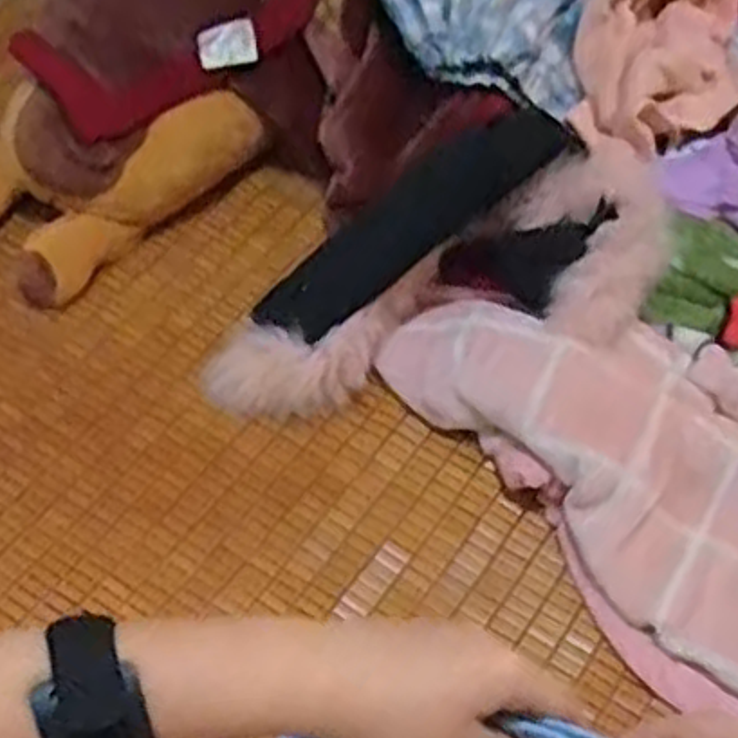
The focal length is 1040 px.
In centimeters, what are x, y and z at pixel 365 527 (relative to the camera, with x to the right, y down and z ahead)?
(-0.4, 15.7, 101.0)

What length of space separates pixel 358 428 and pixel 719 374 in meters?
0.382

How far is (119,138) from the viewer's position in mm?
1210

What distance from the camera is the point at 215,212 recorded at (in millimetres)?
1298

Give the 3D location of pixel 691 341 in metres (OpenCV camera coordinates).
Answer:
(0.339, -0.025, 1.102)

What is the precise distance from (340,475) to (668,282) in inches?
16.01

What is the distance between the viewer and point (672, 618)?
0.913 metres

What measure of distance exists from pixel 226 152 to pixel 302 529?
499 mm

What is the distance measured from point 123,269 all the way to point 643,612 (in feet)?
2.286

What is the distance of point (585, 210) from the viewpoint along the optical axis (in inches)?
43.29

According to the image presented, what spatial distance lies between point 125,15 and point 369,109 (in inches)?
11.81

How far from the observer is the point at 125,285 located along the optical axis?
1212 mm

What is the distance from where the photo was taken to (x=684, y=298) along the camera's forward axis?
111.9 centimetres

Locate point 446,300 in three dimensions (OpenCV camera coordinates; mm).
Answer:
(81, -67, 1107)

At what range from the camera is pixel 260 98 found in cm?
129.5

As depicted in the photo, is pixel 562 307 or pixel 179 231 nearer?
pixel 562 307

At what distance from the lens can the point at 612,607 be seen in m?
0.936

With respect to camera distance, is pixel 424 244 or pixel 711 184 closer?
pixel 424 244

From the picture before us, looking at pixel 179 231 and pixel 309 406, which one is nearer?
pixel 309 406

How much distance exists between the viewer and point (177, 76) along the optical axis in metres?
1.242

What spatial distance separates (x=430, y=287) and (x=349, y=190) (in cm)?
23.9
